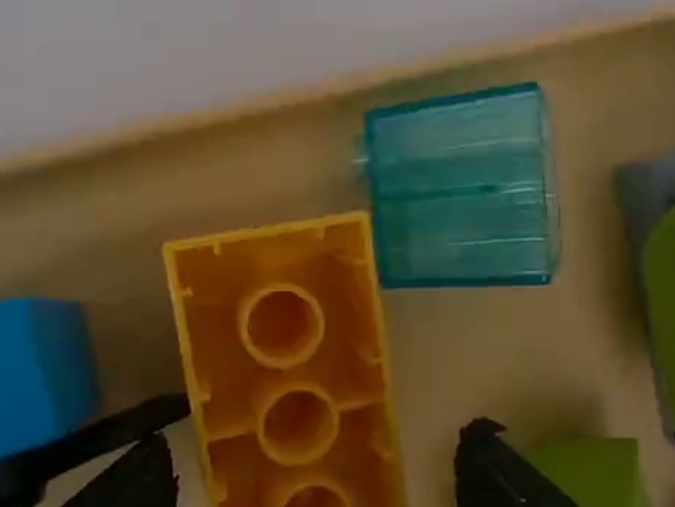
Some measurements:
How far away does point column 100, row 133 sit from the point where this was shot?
roughly 9.4 cm
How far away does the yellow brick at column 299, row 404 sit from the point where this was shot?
roughly 8.7 cm
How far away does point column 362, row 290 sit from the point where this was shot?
roughly 8.4 cm
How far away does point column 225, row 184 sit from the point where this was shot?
roughly 10.8 cm
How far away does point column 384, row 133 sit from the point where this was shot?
roughly 10.3 cm
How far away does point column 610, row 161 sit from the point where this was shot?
roughly 12.9 cm
